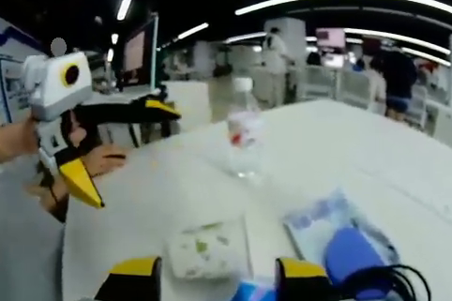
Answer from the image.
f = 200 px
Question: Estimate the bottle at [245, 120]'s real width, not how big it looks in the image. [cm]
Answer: About 5.7 centimeters

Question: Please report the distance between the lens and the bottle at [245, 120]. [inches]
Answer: About 12.1 inches

